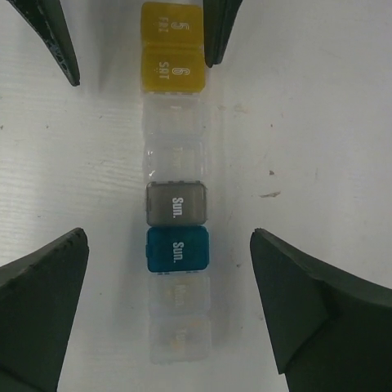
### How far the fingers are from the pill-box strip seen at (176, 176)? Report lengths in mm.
66 mm.

